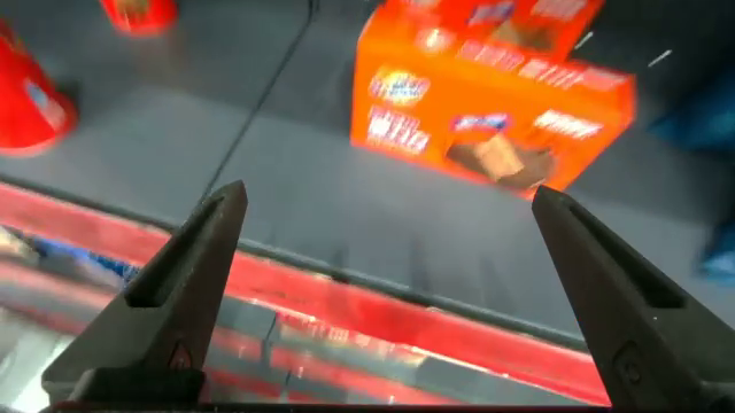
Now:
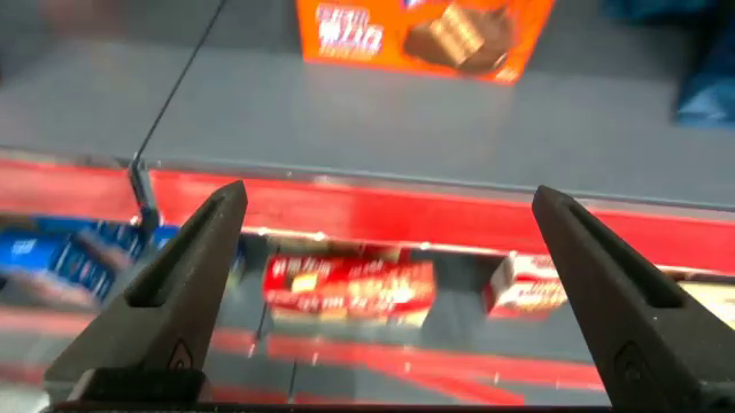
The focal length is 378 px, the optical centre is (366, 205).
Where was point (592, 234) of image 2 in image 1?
on the gripper
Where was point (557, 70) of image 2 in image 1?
[592, 195]
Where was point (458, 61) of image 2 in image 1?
[496, 177]
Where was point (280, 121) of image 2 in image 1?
[319, 209]
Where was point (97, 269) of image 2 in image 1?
hidden
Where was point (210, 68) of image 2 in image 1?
[264, 136]
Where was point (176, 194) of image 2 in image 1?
hidden
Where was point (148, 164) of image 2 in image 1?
hidden
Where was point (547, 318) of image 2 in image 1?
hidden
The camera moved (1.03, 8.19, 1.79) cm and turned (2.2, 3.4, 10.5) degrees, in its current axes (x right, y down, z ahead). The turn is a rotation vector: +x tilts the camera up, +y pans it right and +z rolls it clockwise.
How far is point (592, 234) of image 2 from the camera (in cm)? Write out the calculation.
In image 1: it moves with the camera, so can't triangulate
Estimated depth: about 9.9 cm
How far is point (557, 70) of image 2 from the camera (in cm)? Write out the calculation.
In image 1: (592, 195)
Lens distortion: small
Corrected for the turn = (592, 195) rotated by (-2.2, -3.4, -10.5) degrees = (558, 172)
Shift in y = 172 - 70 = 102 px
Pixels from centre = 172 - 205 = -33 px
Depth = (focal length * move down - pixels from centre * move ahead) / shift = (378 * 8.19 - (-33) * 1.79) / 102 = (3095.82 - (-59.07)) / 102 = 3154.89 / 102 = 30.9 cm
